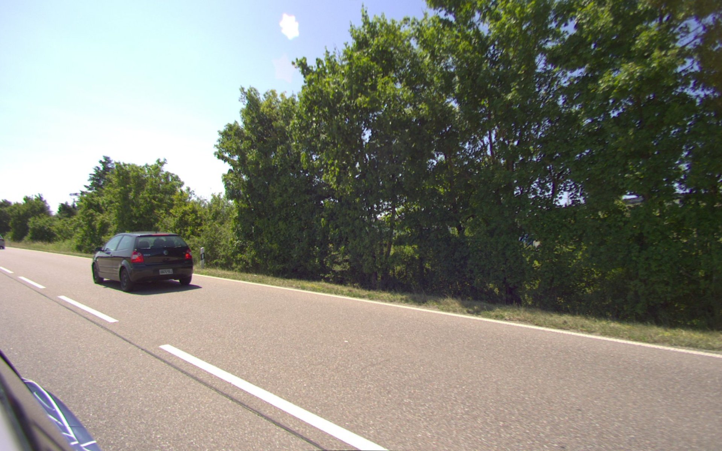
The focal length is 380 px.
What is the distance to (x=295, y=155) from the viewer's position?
13.1 m

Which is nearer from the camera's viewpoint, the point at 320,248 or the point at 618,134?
the point at 618,134

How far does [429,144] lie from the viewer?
863cm

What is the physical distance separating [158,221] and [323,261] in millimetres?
15067

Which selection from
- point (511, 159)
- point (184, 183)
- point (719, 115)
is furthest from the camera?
point (184, 183)

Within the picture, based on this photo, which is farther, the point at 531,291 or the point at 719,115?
the point at 531,291

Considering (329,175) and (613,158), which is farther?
(329,175)

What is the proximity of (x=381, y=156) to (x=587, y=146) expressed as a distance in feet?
16.4

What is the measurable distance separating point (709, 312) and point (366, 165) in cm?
719

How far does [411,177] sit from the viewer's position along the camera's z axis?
9.05 m

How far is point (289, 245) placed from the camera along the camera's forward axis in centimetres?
1301

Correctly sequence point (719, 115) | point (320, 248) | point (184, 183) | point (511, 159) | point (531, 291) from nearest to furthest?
point (719, 115)
point (531, 291)
point (511, 159)
point (320, 248)
point (184, 183)

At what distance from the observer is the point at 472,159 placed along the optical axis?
34.3 ft

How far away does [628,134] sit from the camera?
626 cm

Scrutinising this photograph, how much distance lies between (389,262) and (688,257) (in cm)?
586

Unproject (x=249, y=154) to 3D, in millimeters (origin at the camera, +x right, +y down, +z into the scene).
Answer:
(-3667, -2339, 12944)

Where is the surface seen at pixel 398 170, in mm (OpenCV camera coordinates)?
(1038, -1276, 9139)

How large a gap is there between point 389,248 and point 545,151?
4.36 meters

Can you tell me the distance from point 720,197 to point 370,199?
739 centimetres

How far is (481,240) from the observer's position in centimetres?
842

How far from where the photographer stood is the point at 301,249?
1189 cm

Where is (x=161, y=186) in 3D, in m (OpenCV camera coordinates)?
(-12.93, -2.46, 25.01)

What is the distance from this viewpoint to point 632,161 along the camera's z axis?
21.5 ft
